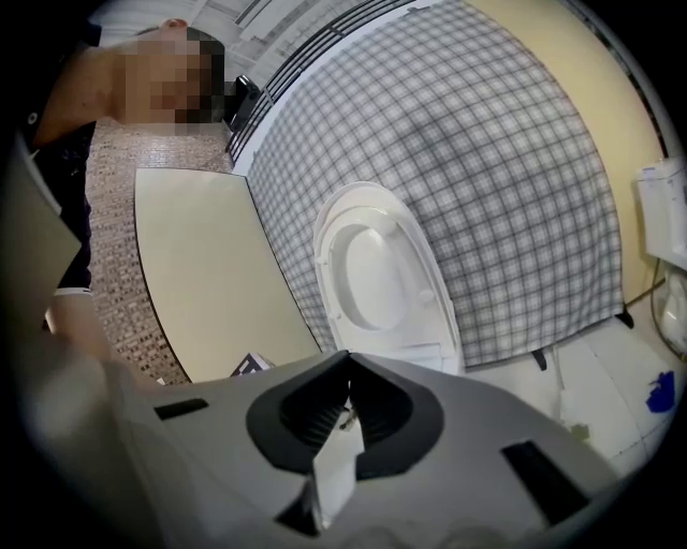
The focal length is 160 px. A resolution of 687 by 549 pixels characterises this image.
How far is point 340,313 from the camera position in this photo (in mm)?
518

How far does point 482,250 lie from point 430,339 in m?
0.374

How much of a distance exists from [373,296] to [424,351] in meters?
0.221

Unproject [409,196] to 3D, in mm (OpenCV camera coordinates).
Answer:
(241, -281, 547)

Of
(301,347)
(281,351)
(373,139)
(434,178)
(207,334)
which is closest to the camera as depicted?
(434,178)

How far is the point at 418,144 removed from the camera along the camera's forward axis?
470mm

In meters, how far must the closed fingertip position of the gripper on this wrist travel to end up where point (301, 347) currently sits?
1.208

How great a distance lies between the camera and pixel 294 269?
1.103 m

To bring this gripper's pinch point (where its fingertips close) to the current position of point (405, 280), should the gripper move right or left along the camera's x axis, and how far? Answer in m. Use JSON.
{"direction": "right", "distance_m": 0.156}

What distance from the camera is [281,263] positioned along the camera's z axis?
1.195 meters

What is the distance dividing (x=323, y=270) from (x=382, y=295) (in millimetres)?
207

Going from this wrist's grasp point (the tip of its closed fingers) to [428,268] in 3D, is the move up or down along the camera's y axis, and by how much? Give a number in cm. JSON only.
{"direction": "up", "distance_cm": 6.2}

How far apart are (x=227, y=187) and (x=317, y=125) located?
2.813 feet

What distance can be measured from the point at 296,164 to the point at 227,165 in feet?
10.345

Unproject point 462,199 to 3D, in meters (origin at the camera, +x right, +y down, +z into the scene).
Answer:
(0.402, -0.249, 0.459)

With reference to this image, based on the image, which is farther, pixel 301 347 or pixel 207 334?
pixel 301 347

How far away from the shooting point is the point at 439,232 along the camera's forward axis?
533mm

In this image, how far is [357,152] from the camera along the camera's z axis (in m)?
0.583

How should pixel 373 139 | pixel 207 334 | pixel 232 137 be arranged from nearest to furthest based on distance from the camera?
1. pixel 373 139
2. pixel 207 334
3. pixel 232 137

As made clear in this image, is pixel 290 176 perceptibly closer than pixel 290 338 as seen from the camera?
Yes

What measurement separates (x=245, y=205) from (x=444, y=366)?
1497 millimetres

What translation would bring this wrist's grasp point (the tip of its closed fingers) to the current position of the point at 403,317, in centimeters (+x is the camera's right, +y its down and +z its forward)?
(15.9, 6.5, 29.4)

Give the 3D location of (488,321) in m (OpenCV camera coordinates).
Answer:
(0.581, 0.196, 0.513)

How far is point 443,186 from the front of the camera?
475mm

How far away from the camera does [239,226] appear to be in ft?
3.391

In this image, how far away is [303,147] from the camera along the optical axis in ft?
2.359

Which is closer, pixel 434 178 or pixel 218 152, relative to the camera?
pixel 434 178
